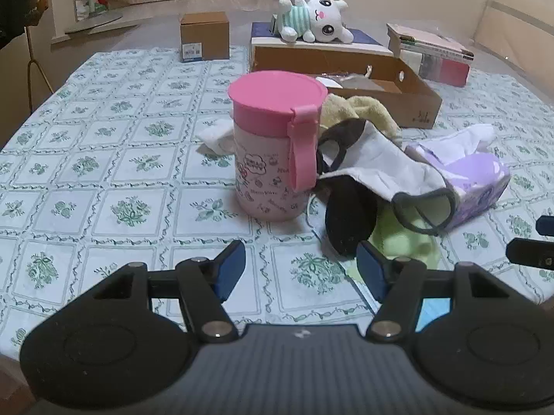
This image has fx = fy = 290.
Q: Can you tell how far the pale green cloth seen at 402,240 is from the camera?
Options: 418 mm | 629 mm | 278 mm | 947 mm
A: 278 mm
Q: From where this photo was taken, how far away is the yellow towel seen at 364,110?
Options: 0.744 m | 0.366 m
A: 0.366 m
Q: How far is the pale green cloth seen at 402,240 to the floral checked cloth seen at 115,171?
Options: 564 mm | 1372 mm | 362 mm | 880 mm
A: 362 mm
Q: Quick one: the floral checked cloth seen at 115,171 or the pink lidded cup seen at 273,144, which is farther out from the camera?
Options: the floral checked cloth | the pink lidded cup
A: the floral checked cloth
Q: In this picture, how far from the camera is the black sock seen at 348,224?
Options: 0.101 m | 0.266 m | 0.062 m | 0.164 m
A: 0.266 m
